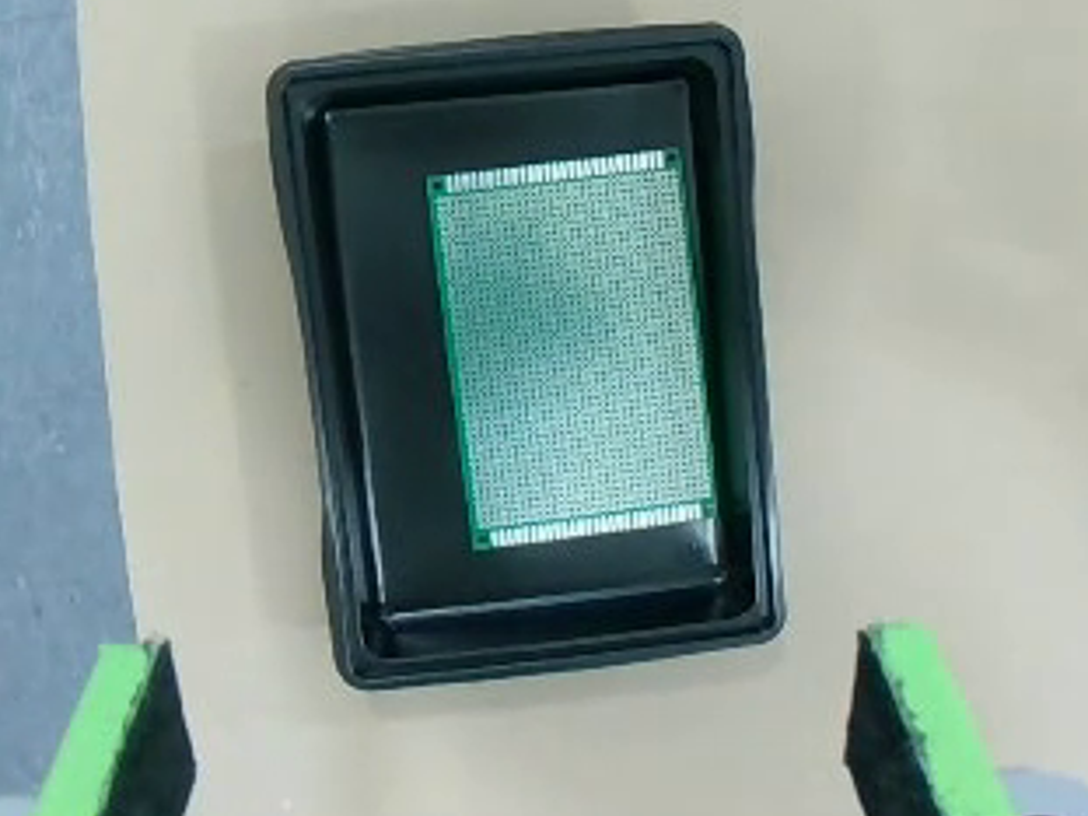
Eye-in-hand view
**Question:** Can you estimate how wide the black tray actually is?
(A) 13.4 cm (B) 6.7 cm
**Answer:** (A)

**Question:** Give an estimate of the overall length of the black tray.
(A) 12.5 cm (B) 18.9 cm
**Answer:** (B)

